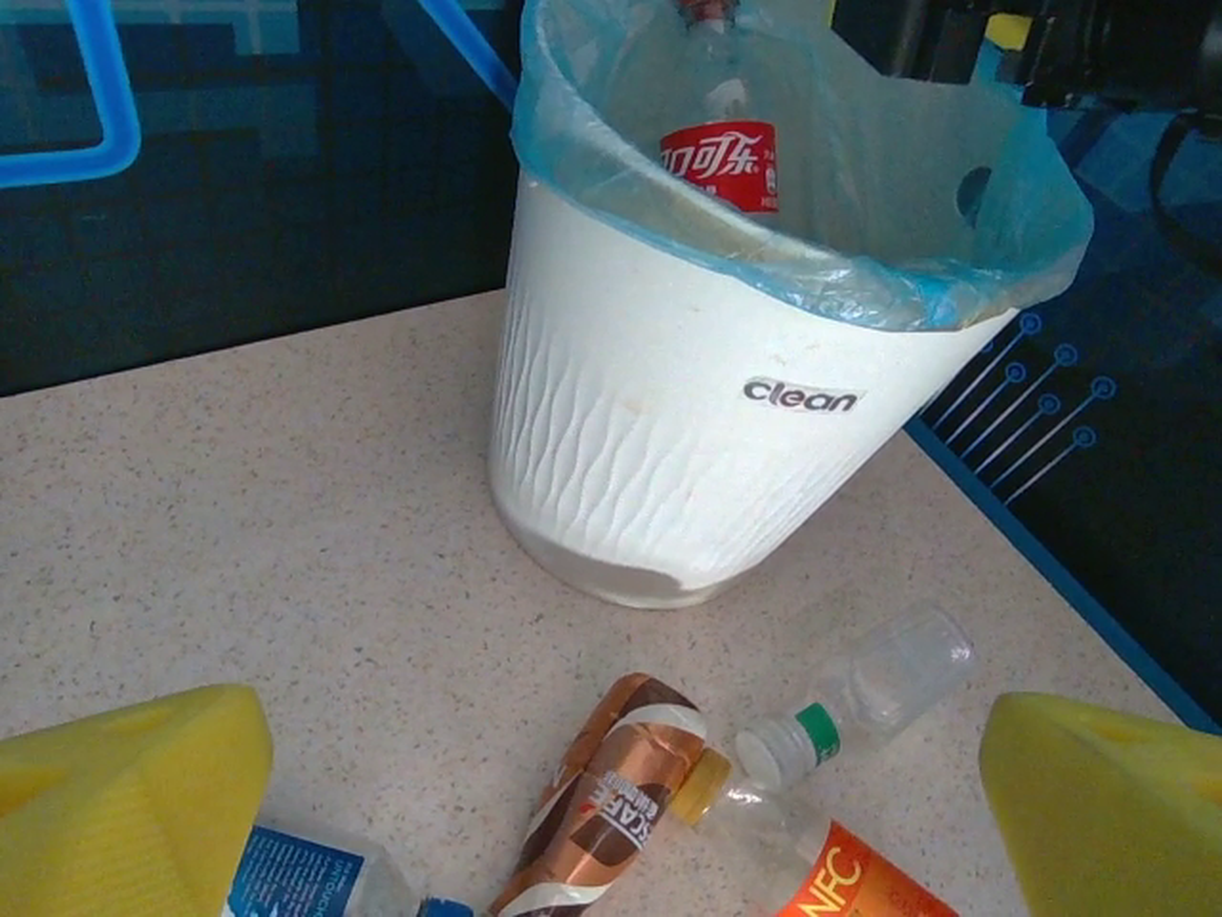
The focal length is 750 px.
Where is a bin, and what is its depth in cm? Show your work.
Position in the image: (650, 461)
Edges: (506, 288), (1007, 324)
Apparent size = √((1007 - 506)² + (324 - 288)²) = 502 px
Actual size ≈ 22.6 cm
Distance from the camera = focal length · actual size / apparent size = 750 · 22.6 / 502 = 33.8 cm
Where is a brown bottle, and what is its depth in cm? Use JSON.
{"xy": [608, 812], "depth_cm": 35.5}
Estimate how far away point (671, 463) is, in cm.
35.7
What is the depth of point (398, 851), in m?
0.371
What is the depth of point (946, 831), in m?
0.452
